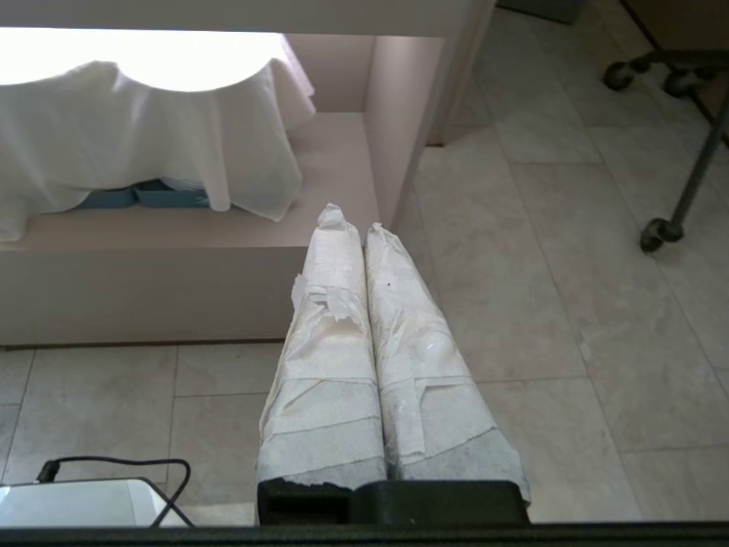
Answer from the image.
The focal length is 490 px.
Compute the depth of the surface at 574,67 in camera coordinates. Give it in meters. Reply in plain English. It's about 1.89 metres away.
Compare the depth of the surface at 633,39 and the surface at 538,185; which is closer to the camera? Reply in plain English. Closer: the surface at 538,185
is the surface at 120,268 further away than 2 metres from cam No.
distance camera the surface at 11,399
Give it in meters. Reply in plain English. The camera is 1.02 metres from the surface at 11,399.
Which of the surface at 195,39 and the surface at 591,212 is at the front, depth-wise? Reply in plain English. The surface at 195,39 is closest.
what is distance between the surface at 11,399 and the surface at 633,39
Give it in meters. Reply in plain English. About 2.41 metres.
